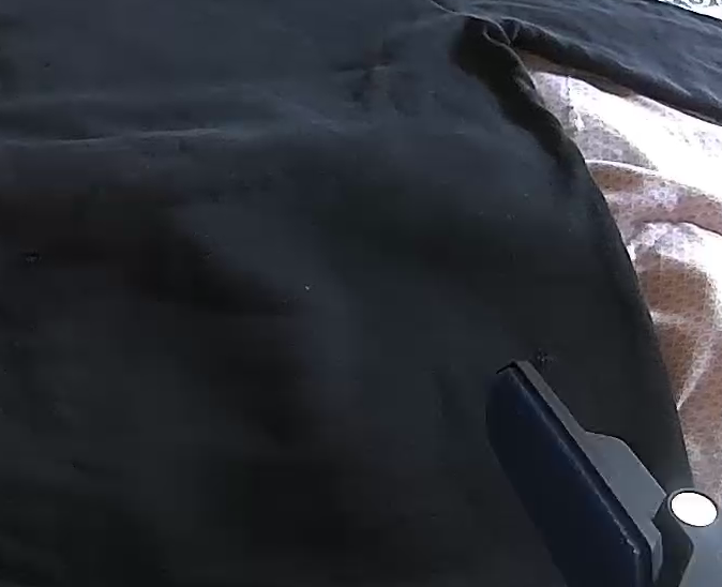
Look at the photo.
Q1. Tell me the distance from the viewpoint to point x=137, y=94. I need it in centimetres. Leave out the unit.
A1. 29

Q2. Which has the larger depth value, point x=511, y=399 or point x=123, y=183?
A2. point x=123, y=183

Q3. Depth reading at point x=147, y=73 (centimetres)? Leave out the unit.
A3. 30

